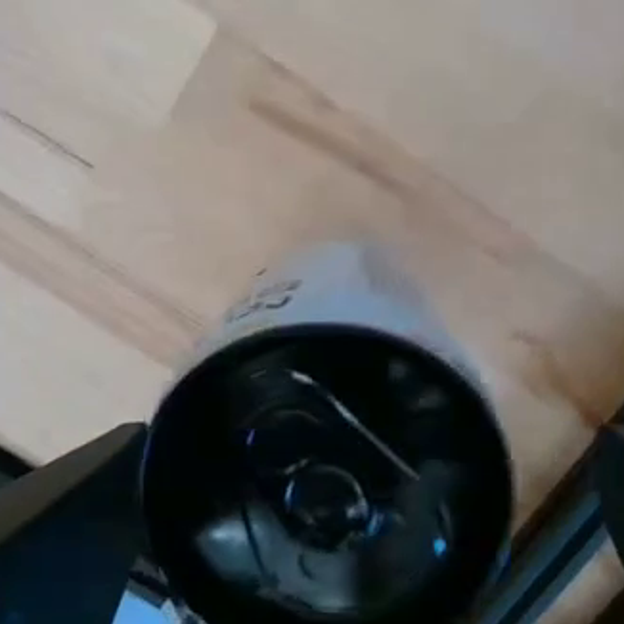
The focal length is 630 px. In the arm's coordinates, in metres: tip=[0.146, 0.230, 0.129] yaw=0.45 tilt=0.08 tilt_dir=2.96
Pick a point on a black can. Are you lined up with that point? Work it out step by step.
Black can: pixel (328, 479)
Going straight down, the gripper lands at: (390, 449)
Offset right in the image: about -0.010 m
Offset up in the image: about 0.004 m
Image right, in the arm's axes = (cos(yaw), sin(yaw)) = (cos(0.45), sin(0.45)) = (0.900, 0.435)
Image up, in the arm's axes = (-sin(yaw), cos(yaw)) = (-0.435, 0.900)
Move = offset right * image right + offset up * image up = -0.010 * (0.900, 0.435) + 0.004 * (-0.435, 0.900) = (-0.011, -0.001) m
Goal = tip + move = (0.146, 0.230) + (-0.011, -0.001) = (0.135, 0.229) m
Distance to move = sqrt((-0.011)^2 + (-0.001)^2) = 0.011 m
Lined up (within 0.02 m)? 0.011 < 0.02, so yes
